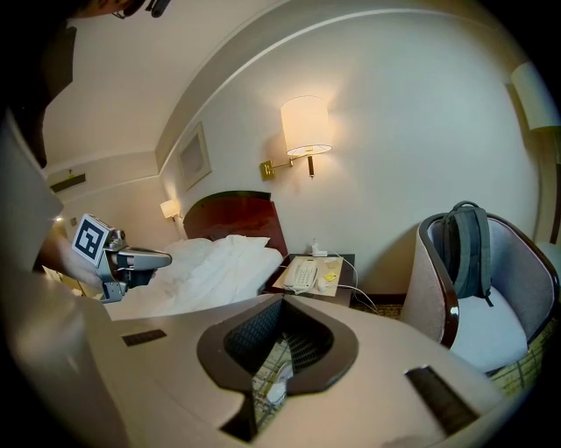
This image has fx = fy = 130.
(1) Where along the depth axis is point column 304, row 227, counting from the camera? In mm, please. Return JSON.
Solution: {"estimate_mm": 969}
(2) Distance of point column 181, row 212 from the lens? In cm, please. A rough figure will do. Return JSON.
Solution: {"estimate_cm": 200}
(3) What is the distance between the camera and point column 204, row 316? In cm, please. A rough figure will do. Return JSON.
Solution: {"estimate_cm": 6}
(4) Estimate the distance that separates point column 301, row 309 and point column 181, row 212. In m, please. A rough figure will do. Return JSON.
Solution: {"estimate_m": 2.62}
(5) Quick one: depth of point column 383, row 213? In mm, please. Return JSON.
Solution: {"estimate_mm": 673}
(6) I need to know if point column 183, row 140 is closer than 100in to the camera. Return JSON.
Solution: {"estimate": true}
